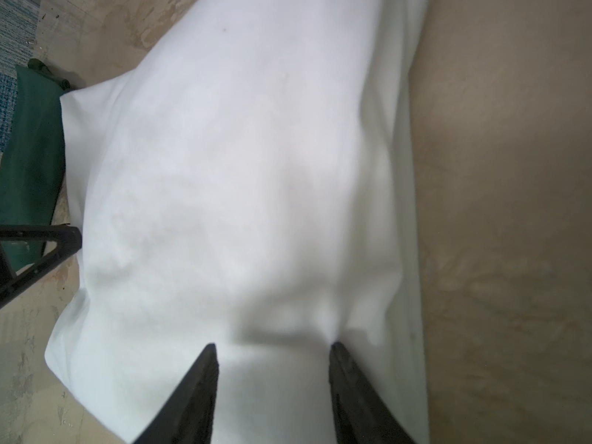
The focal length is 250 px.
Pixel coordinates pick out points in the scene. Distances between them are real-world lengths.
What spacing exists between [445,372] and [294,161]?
0.087 meters

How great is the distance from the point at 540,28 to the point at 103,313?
22.2 cm

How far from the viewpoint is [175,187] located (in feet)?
0.367

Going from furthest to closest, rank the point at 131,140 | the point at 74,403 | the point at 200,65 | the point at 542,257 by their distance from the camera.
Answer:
1. the point at 74,403
2. the point at 131,140
3. the point at 200,65
4. the point at 542,257

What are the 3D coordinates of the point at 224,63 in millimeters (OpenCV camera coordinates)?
(-30, -61, 99)

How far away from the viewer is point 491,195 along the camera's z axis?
0.296 ft

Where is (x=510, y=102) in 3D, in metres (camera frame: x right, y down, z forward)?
(0.071, -0.037, 0.090)

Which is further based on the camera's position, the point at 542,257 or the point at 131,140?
the point at 131,140

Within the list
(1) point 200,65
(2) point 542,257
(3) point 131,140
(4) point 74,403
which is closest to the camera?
(2) point 542,257

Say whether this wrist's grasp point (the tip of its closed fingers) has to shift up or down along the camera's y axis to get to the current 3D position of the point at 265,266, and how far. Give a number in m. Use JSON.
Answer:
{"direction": "up", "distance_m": 0.033}

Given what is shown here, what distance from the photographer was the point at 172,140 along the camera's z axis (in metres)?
0.112

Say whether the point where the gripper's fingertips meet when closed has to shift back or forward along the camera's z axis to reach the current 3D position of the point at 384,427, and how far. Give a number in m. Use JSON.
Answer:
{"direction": "back", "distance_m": 0.033}

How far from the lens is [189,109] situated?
107mm

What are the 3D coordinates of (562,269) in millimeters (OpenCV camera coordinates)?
(78, 13, 81)

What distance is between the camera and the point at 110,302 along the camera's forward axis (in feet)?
0.428

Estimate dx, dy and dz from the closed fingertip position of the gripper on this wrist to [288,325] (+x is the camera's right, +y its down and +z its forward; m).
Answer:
(0.006, -0.013, 0.001)

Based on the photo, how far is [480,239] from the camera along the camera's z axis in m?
0.091

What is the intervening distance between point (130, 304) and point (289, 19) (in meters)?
0.141

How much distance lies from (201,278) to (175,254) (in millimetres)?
18

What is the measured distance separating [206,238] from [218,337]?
4.1 centimetres

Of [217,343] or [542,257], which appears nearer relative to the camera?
[542,257]

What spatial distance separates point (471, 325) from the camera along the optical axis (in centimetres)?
9.0

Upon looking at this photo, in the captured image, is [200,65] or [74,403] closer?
[200,65]

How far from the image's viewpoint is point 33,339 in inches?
12.03

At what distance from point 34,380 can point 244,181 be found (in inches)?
16.73

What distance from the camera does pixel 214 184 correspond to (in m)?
0.103

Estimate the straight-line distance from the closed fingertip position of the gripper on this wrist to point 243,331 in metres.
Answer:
0.016
